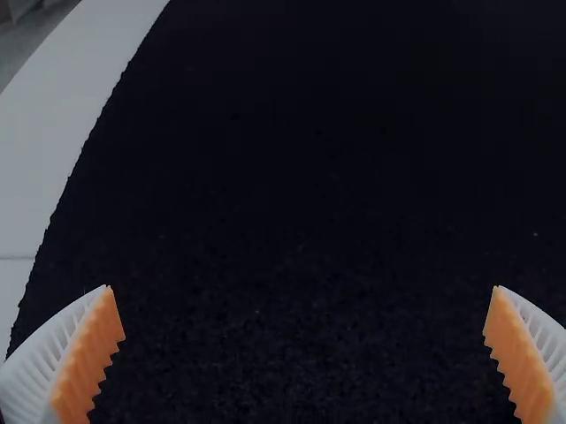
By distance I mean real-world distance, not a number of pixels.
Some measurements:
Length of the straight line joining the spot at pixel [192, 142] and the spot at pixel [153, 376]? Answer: roughly 7.3 in
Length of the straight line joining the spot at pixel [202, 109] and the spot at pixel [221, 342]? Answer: roughly 8.4 in
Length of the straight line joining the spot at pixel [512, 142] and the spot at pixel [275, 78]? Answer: roughly 8.1 in
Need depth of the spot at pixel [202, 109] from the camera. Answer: roughly 14.9 in
